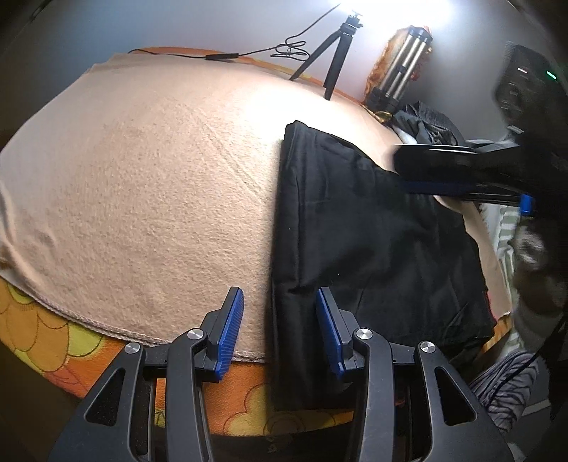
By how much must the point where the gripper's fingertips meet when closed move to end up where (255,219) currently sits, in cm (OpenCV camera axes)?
(-1.9, -4.6, 3.2)

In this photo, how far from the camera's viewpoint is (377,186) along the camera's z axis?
226mm

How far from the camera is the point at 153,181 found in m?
0.147

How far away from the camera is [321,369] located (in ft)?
0.363

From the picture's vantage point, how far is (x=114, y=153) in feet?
0.482

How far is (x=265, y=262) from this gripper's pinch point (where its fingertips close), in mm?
25

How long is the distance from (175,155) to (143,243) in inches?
3.54

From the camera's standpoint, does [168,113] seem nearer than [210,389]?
No

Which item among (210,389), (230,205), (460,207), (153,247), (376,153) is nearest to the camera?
(210,389)

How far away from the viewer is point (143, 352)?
0.062 m

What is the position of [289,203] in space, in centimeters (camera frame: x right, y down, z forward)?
(0.7, -2.3, 16.4)

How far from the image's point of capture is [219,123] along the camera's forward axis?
8.42 inches

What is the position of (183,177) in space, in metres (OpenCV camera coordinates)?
(-0.078, -0.046, 0.159)

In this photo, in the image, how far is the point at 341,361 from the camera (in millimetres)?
68

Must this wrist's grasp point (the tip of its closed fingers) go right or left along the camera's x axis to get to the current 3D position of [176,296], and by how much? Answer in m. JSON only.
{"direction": "left", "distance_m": 0.060}

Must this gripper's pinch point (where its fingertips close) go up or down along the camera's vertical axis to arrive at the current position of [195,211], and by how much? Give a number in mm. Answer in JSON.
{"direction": "up", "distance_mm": 51}

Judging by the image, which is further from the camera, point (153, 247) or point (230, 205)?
point (230, 205)

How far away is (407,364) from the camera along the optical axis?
2.41 inches

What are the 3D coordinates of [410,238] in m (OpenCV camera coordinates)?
(0.142, 0.004, 0.207)

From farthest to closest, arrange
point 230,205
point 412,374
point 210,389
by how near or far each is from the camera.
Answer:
point 230,205 > point 210,389 > point 412,374

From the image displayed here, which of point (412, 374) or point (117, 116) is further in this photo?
point (117, 116)

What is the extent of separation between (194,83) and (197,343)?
13.34 inches

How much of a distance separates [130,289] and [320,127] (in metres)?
0.302

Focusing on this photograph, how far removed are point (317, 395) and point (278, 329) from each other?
4.8 centimetres

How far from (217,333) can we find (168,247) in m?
0.075

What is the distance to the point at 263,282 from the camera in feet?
0.455

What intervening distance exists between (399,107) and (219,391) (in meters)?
0.637
